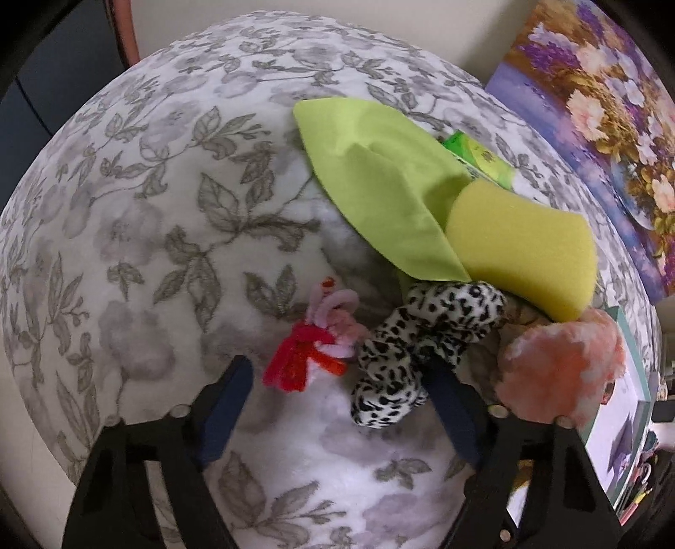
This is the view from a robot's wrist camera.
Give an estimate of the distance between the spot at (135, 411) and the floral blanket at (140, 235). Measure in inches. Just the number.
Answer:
4.6
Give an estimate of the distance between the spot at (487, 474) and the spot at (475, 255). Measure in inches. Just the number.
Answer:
4.3
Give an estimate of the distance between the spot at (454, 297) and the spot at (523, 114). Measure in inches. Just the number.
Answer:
15.6
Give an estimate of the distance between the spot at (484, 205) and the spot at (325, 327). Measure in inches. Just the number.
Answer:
4.6
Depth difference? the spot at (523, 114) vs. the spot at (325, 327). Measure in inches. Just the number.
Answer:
5.0
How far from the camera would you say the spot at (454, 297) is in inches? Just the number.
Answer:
3.8
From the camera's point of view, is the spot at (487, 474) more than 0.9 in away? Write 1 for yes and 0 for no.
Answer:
1
